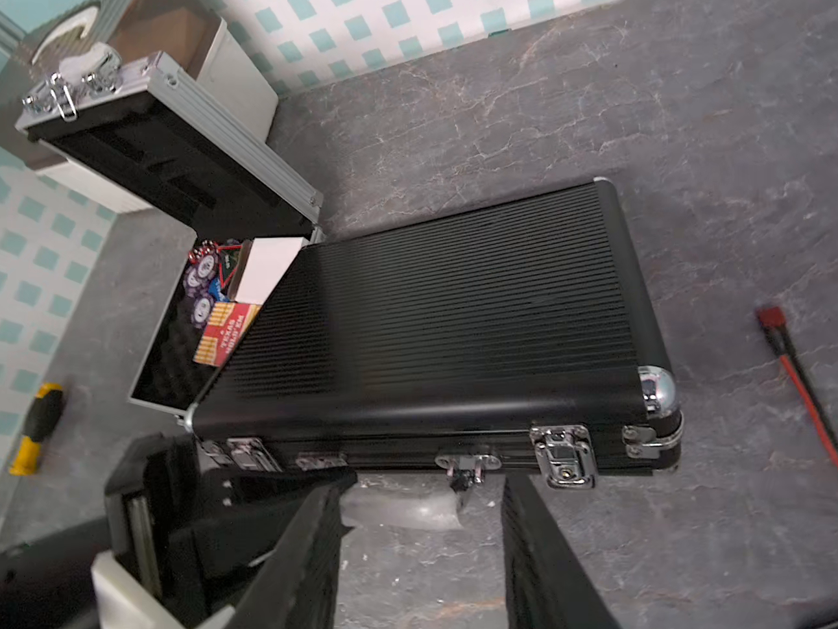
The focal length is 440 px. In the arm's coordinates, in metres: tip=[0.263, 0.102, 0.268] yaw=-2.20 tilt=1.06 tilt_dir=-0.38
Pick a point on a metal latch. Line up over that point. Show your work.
Metal latch: pixel (562, 443)
Going straight down, the gripper lands at: (564, 548)
Error right in the image ≈ 0.023 m
Error up in the image ≈ 0.035 m
Image right, in the arm's axes = (cos(yaw), sin(yaw)) = (cos(-2.20), sin(-2.20)) = (-0.589, -0.808)
Image up, in the arm's axes = (-sin(yaw), cos(yaw)) = (0.808, -0.589)
Move = error right × image right + error up × image up = 0.023 × (-0.589, -0.808) + 0.035 × (0.808, -0.589) = (0.015, -0.039) m
Target = tip + move = (0.263, 0.102) + (0.015, -0.039) = (0.278, 0.063) m
Distance to move = √(0.015² + (-0.039)²) = 0.042 m
Lined up before moving (within 0.02 m)? 0.042 ≥ 0.02, so no
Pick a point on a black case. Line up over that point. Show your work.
Black case: pixel (463, 343)
Going straight down, the gripper lands at: (564, 548)
Error right in the image ≈ -0.020 m
Error up in the image ≈ 0.087 m
Image right, in the arm's axes = (cos(yaw), sin(yaw)) = (cos(-2.20), sin(-2.20)) = (-0.589, -0.808)
Image up, in the arm's axes = (-sin(yaw), cos(yaw)) = (0.808, -0.589)
Move = error right × image right + error up × image up = -0.020 × (-0.589, -0.808) + 0.087 × (0.808, -0.589) = (0.082, -0.035) m
Target = tip + move = (0.263, 0.102) + (0.082, -0.035) = (0.345, 0.067) m
Distance to move = √(0.082² + (-0.035)²) = 0.089 m
Lined up before moving (within 0.02 m)? 0.089 ≥ 0.02, so no
